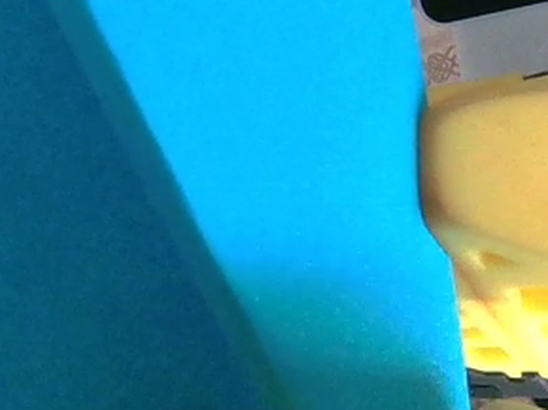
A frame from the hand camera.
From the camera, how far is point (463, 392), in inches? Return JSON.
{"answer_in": 3.9}
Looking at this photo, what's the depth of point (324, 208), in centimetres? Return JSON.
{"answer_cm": 7.2}
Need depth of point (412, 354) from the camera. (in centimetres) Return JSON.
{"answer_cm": 8.6}
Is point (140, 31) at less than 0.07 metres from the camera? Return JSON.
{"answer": true}
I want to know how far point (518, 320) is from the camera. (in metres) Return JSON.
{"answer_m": 0.105}
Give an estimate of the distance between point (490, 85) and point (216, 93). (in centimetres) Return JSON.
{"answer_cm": 4.8}
